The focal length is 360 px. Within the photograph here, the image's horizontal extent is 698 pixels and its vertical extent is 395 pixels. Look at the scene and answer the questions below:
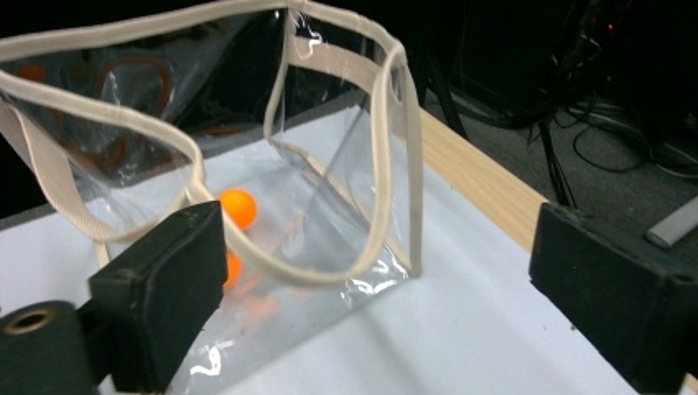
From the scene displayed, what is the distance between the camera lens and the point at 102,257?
1.135 ft

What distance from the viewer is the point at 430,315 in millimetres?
308

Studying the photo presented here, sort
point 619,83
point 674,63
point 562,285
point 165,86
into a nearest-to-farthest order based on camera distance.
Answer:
point 562,285 < point 165,86 < point 674,63 < point 619,83

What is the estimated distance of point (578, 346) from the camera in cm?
28.8

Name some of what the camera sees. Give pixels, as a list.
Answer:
- bag (387, 124)

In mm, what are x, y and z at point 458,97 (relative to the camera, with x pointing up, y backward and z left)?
(458, -1649, -508)

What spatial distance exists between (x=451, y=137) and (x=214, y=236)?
47.3 centimetres

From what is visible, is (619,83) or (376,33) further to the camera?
(619,83)

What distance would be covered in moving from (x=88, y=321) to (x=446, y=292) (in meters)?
0.303

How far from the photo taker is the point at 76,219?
0.667 feet

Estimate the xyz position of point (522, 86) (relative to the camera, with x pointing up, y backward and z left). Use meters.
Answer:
(0.453, -1.457, -0.713)

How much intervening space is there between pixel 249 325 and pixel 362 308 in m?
0.098

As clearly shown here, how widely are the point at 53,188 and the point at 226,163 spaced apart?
0.231 meters

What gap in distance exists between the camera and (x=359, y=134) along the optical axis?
0.735 feet

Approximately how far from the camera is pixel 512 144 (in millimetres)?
1475

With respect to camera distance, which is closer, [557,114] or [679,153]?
[679,153]

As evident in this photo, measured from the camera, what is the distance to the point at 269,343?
0.293m

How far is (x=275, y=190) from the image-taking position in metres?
0.414
